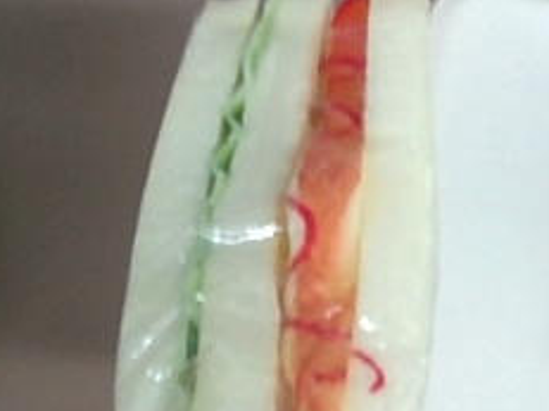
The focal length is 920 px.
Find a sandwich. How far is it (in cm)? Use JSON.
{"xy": [279, 329], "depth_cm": 13.4}
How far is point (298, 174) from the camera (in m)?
0.146
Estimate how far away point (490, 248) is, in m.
0.434
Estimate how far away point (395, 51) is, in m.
0.165
